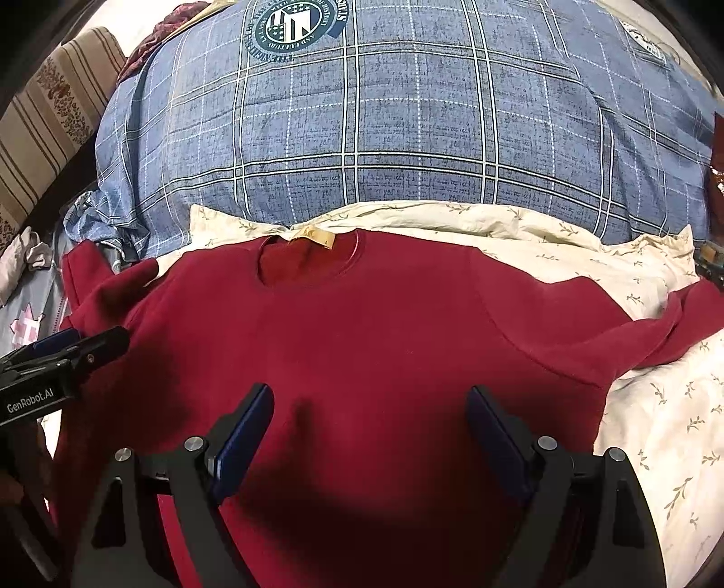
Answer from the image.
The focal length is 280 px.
**Question:** What distance is the point at (469, 318) from the camera at?
Options: 0.055 meters | 0.280 meters | 0.163 meters | 0.095 meters
**Answer:** 0.163 meters

**Question:** What's the camera's distance to the point at (533, 117)?
Options: 0.459 meters | 0.990 meters | 2.136 meters | 0.213 meters
**Answer:** 0.213 meters

**Question:** From the camera, how far is the point at (298, 356)?
Options: 0.159 meters | 0.256 meters
**Answer:** 0.159 meters

**Question:** i need the depth for the point at (207, 473)
Options: 0.126 meters | 0.541 meters | 0.061 meters | 0.261 meters
**Answer:** 0.061 meters

